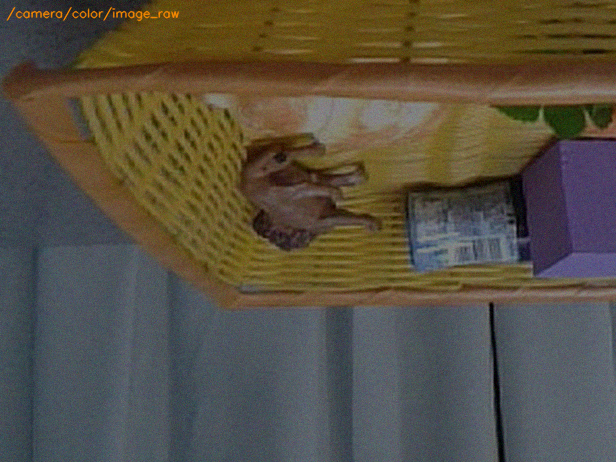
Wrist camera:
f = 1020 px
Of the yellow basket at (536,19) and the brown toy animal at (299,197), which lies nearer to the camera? yellow basket
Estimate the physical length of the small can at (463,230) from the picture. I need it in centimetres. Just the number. 6.7
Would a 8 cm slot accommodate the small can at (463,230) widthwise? Yes.
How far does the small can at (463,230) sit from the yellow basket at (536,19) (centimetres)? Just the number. 31.1
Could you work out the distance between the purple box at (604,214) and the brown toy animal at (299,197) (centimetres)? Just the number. 15.5
